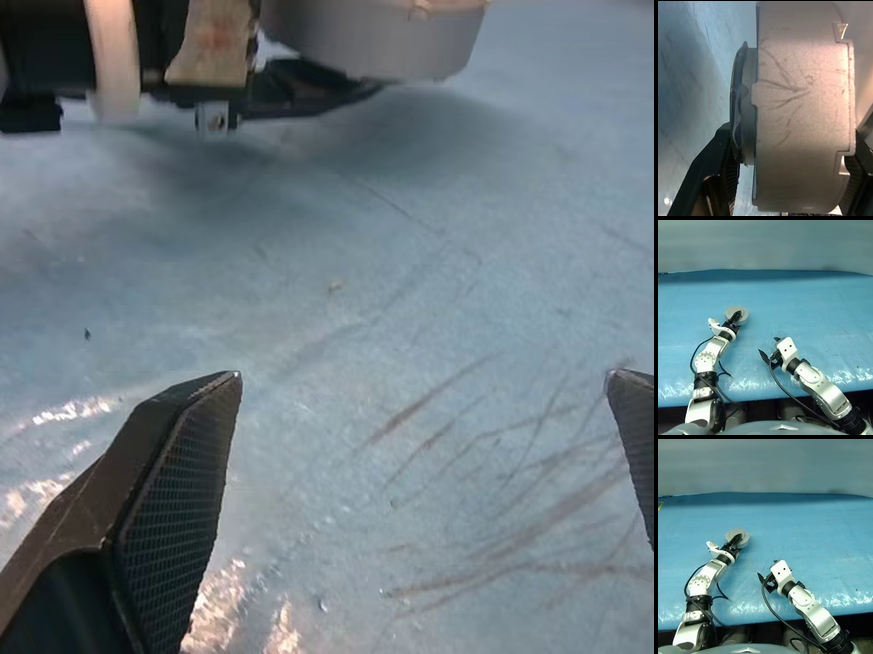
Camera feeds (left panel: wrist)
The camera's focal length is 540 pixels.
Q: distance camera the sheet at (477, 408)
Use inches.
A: 5.6in or so.
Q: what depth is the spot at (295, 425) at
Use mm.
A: Roughly 141mm from the viewpoint.
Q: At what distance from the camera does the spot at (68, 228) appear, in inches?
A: Estimated at 7.6in.
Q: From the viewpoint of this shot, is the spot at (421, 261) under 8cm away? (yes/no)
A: no
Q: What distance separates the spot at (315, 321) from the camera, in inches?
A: Looks like 6.5in.
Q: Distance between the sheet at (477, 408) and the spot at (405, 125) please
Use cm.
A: That's roughly 15.0cm.
